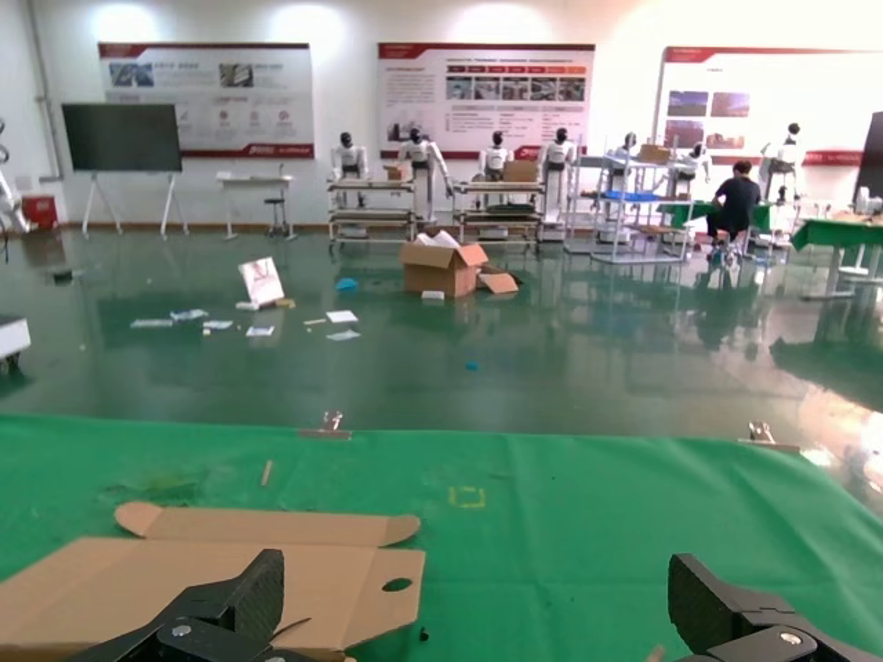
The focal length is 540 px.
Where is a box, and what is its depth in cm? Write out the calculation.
Position in the image: (446, 269)
Edges: (405, 268), (477, 271)
Apparent size = √((477 - 405)² + (271 - 268)²) = 72 px
Real size ≈ 56.7 cm
Depth = focal length · real size / apparent size = 540 · 56.7 / 72 = 425.2 cm
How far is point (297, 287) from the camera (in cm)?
438.9
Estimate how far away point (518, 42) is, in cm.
497.6
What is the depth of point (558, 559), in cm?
50.5
